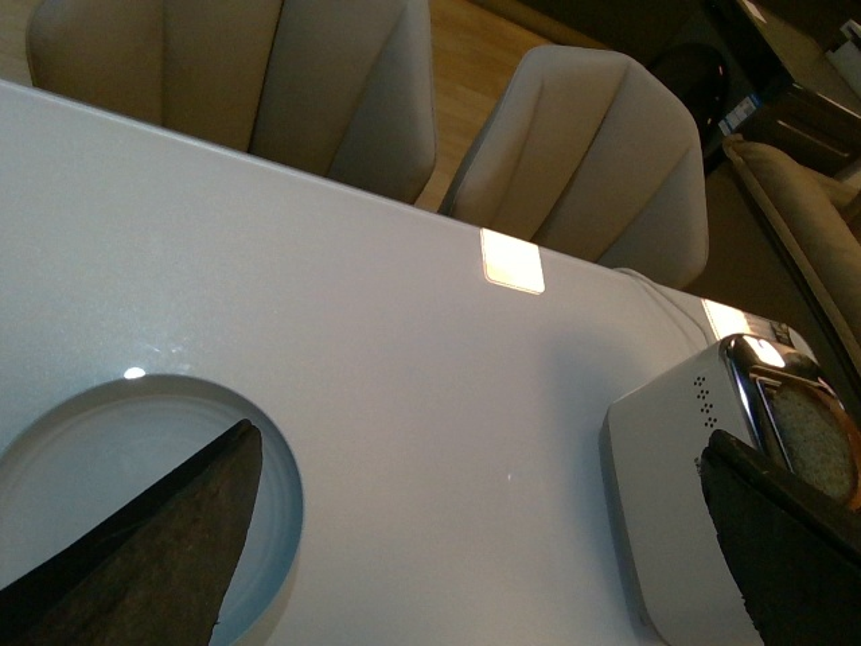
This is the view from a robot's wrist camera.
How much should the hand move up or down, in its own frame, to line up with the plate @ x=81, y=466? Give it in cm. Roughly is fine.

Down: 20 cm

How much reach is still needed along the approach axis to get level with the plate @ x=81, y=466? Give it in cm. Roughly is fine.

About 20 cm

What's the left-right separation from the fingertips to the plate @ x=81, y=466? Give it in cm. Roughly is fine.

Left: 25 cm

